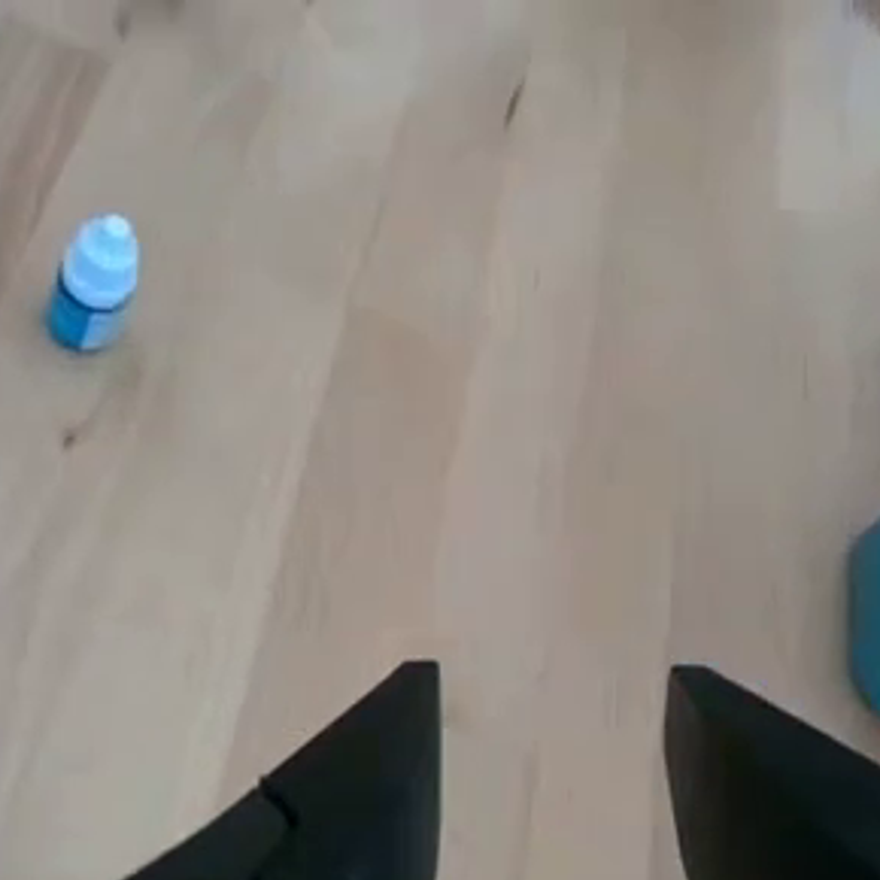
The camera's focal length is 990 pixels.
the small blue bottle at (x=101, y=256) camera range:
24 centimeters
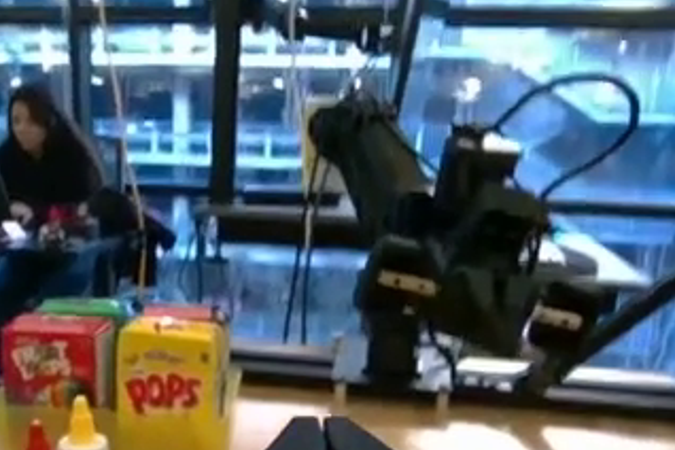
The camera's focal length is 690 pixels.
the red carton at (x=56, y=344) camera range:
51 centimeters
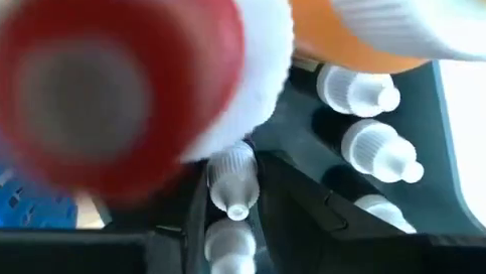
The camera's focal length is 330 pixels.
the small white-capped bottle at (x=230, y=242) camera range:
11 centimeters
